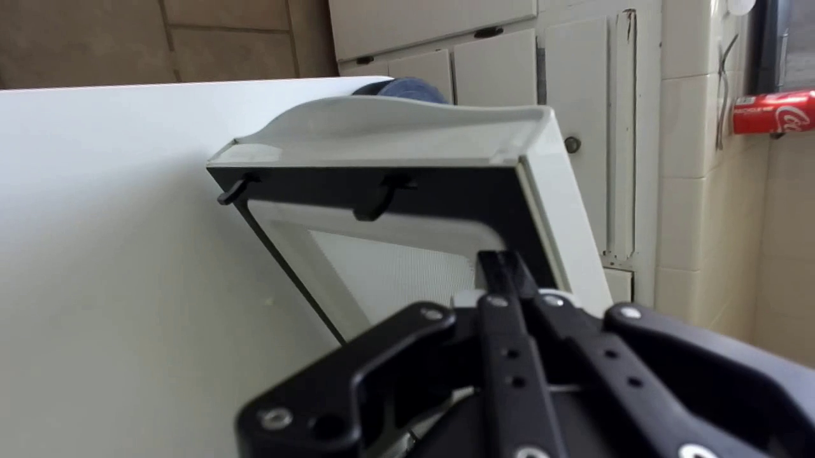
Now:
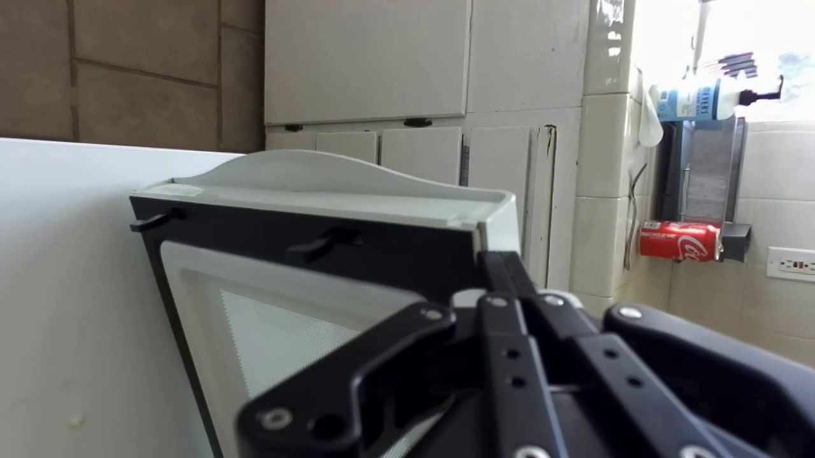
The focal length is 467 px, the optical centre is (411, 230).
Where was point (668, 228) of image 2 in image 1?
[764, 100]
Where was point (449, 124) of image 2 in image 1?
[521, 28]
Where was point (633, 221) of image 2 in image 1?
[724, 100]
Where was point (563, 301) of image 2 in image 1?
on the gripper
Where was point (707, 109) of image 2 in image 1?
out of view
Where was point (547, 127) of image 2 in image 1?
[626, 12]
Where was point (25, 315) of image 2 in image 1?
[225, 222]
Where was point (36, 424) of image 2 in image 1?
[245, 304]
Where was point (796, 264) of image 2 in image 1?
out of view
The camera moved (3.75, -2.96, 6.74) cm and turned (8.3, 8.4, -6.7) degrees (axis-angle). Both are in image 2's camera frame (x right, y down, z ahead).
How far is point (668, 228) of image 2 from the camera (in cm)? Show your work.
Match in image 1: (764, 100)
Lens distortion: small
Without the rotation = (764, 100) rotated by (-8.3, -8.4, 6.7) degrees = (668, 212)
Disparity in y = 212 − 228 = -16 px
Pixels from centre = 212 − 230 = -18 px
Depth = (focal length × move down − pixels from centre × move ahead) ÷ disparity = (467 × (-2.96) − (-18) × 6.74) ÷ (-16) = (-1382.32 − (-121.32)) ÷ (-16) = -1261 ÷ (-16) = 78.8 cm
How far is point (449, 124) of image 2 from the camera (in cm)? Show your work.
Match in image 1: (521, 28)
Lens distortion: small
Without the rotation = (521, 28) rotated by (-8.3, -8.4, 6.7) degrees = (464, 117)
Disparity in x = 464 − 449 = 15 px
Pixels from centre = 464 − 411 = 53 px
Depth = (focal length × move right − pixels from centre × move ahead) ÷ disparity = (467 × 3.75 − 53 × 6.74) ÷ 15 = (1751.25 − 357.22) ÷ 15 = 1394.03 ÷ 15 = 92.9 cm
